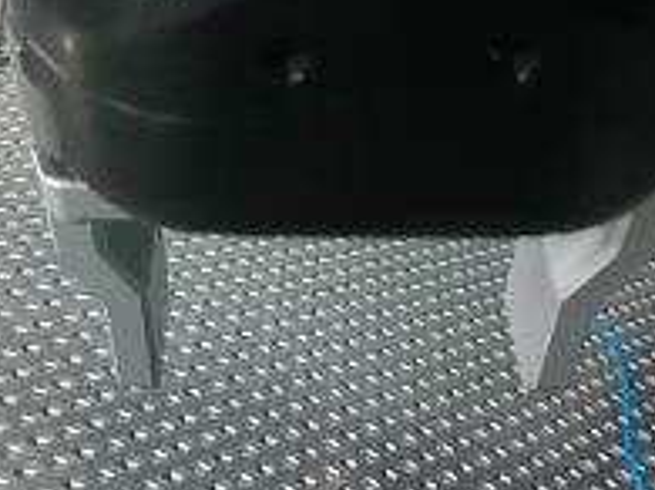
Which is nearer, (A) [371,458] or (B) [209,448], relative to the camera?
(B) [209,448]

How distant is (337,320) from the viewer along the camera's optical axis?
58.3cm

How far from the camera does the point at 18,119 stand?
669 millimetres

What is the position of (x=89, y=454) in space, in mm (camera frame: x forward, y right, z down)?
(436, -104, 92)

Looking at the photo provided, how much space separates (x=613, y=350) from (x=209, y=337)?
10.63 inches

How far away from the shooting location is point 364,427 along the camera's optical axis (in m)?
0.511

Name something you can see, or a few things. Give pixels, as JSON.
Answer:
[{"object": "blue cable", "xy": [636, 454]}]

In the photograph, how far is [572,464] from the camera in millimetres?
536

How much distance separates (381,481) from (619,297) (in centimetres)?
30.6

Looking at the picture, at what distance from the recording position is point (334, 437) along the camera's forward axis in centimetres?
49.3

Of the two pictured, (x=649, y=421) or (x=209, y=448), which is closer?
(x=209, y=448)

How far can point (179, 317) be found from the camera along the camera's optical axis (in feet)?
1.771

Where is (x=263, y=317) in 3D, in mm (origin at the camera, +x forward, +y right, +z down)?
(565, -35, 40)

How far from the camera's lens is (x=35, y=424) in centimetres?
43.8

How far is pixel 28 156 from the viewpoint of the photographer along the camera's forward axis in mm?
634

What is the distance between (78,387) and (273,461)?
9.7 cm

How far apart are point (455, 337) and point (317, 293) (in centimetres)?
8.6
